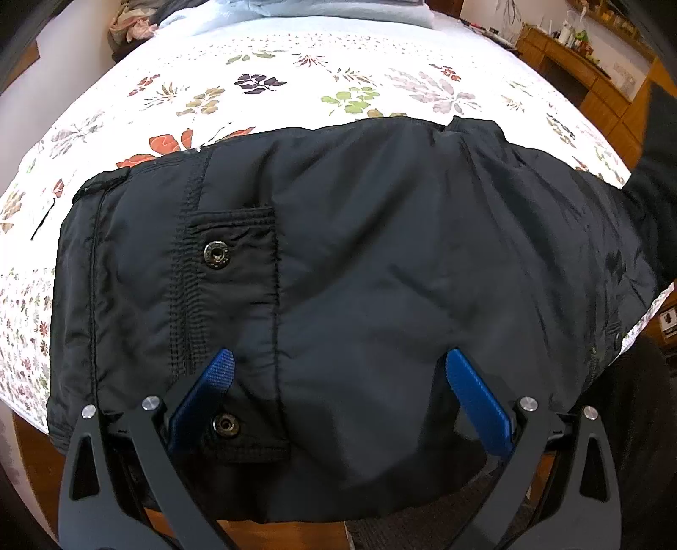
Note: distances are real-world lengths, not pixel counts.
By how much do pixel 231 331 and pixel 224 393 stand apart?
0.026 meters

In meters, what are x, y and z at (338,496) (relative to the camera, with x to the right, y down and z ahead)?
(-0.001, 0.091, 0.080)

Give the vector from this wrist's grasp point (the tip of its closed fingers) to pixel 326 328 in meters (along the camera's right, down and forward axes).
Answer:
(-0.005, -0.014, -0.026)

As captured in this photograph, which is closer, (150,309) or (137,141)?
(150,309)

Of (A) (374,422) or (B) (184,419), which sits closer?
(B) (184,419)

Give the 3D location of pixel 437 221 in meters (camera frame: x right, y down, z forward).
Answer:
(0.048, -0.028, 0.120)

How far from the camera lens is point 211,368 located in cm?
8.0

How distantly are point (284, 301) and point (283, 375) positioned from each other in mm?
31

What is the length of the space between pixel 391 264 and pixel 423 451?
0.084 meters

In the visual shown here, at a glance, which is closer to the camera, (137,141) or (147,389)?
(147,389)

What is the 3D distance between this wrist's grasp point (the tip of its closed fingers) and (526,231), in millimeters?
135

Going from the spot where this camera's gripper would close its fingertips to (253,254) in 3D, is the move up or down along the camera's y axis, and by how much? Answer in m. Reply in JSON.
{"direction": "up", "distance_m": 0.045}

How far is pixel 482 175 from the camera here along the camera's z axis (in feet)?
0.458

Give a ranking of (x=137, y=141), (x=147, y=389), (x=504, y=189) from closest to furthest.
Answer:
(x=147, y=389)
(x=504, y=189)
(x=137, y=141)

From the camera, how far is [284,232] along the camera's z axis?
0.114 m

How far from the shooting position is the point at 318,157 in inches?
5.02

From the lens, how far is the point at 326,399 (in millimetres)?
94

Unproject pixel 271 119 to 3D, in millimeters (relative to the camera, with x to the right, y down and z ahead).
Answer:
(-67, -155, 213)

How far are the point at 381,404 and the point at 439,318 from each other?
0.146 ft

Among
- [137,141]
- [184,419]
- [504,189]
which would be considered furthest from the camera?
[137,141]

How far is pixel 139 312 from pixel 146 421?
0.062 metres

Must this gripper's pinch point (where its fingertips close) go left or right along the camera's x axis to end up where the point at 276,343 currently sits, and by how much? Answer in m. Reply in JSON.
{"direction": "left", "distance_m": 0.026}

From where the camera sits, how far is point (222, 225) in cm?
10.7

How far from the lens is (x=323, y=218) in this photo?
0.115 metres

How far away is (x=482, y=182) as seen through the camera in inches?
5.41

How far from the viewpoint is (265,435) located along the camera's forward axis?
87 mm

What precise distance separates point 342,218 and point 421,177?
0.167ft
